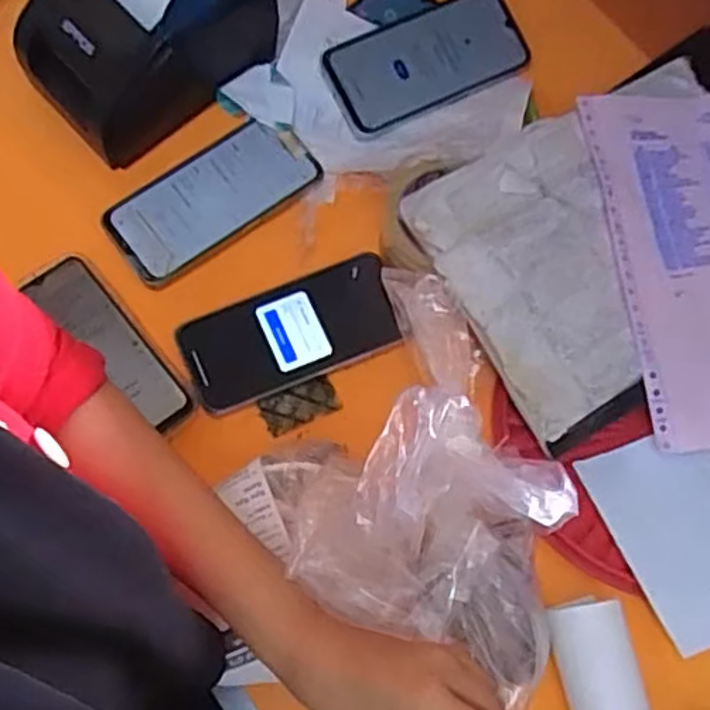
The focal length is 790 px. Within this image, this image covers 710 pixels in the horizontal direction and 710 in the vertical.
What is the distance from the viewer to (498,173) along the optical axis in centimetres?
58.8

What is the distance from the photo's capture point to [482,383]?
1.851 feet

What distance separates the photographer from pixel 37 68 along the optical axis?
63.0cm

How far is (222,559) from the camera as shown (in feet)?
1.310

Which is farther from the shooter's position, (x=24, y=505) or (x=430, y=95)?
(x=430, y=95)

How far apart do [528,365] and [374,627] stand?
0.783 feet

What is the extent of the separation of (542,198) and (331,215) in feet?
0.527

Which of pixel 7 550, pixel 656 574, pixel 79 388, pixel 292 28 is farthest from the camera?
pixel 292 28

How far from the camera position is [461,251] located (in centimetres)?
56.4

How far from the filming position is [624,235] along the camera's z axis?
1.984ft

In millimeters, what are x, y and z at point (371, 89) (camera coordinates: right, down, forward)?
(12, -216, 683)

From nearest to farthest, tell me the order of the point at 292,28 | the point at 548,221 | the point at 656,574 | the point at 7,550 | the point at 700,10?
the point at 7,550 < the point at 656,574 < the point at 548,221 < the point at 292,28 < the point at 700,10

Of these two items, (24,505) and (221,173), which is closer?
(24,505)

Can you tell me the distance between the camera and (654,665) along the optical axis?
515 mm

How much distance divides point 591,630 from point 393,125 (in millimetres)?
426

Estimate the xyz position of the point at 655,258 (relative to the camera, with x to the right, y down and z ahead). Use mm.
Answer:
(219, -68, 606)

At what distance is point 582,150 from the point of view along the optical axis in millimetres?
623

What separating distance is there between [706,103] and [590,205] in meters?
0.151

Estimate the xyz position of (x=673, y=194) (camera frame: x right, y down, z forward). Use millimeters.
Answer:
(242, -119, 637)

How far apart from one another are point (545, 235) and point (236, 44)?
0.925 feet

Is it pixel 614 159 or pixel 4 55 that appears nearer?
pixel 614 159

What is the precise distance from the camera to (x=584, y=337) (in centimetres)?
57.4

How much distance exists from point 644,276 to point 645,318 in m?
0.031
